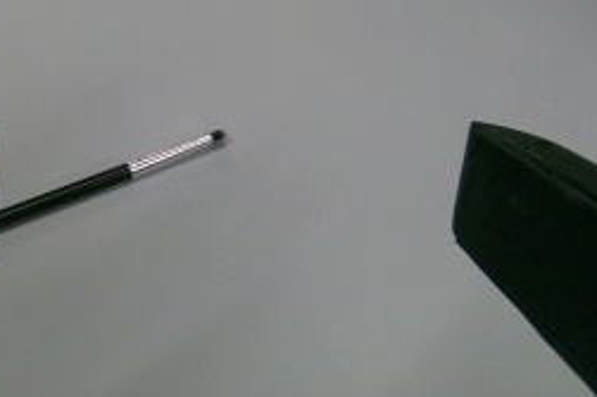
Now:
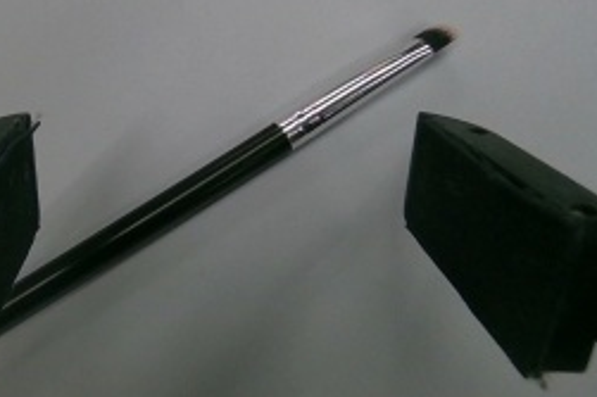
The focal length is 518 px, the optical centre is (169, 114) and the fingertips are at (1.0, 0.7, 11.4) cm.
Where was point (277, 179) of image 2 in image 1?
[120, 194]
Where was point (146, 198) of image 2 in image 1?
[37, 193]
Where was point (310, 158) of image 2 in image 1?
[141, 185]
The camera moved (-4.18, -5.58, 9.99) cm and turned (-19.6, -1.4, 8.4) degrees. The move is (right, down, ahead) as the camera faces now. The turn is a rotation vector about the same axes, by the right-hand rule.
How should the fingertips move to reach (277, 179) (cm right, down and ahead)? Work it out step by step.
Match in image 1: (120, 194)
Lens distortion: small
Corrected for the turn = (120, 194) rotated by (19.6, 1.4, -8.4) degrees = (132, 21)
Parallax in y = 21 - 179 = -158 px
Pixels from centre = 21 - 114 = -93 px
Depth = (focal length * move down - pixels from centre * move ahead) / parallax = (518 * (-5.58) - (-93) * 9.99) / (-158) = (-2890.44 - (-929.07)) / (-158) = -1961.37 / (-158) = 12.4 cm
Right of the camera = (x - centre x) * depth / focal length = (277 - 169) * 12.4 / 518 = 2.6 cm
Down from the camera = (y - centre y) * depth / focal length = (179 - 114) * 12.4 / 518 = 1.6 cm
From the fingertips = (right, down, depth) - fingertips = (2.6, 1.6, 12.4) - (1.0, 0.7, 11.4) = (1.6, 0.9, 1.0) cm
Is that point where the fingertips would close? maybe
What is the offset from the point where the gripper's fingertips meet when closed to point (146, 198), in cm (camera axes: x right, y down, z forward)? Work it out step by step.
Match in image 1: (37, 193)
Lens distortion: small
Corrected for the turn = (37, 193) rotated by (19.6, 1.4, -8.4) degrees = (50, 32)
Parallax in y = 32 - 198 = -166 px
Pixels from centre = 32 - 114 = -82 px
Depth = (focal length * move down - pixels from centre * move ahead) / parallax = (518 * (-5.58) - (-82) * 9.99) / (-166) = (-2890.44 - (-819.18)) / (-166) = -2071.26 / (-166) = 12.5 cm
Right of the camera = (x - centre x) * depth / focal length = (146 - 169) * 12.5 / 518 = -0.6 cm
Down from the camera = (y - centre y) * depth / focal length = (198 - 114) * 12.5 / 518 = 2.0 cm
From the fingertips = (right, down, depth) - fingertips = (-0.6, 2.0, 12.5) - (1.0, 0.7, 11.4) = (-1.6, 1.3, 1.1) cm
Is that point where the fingertips would close? maybe
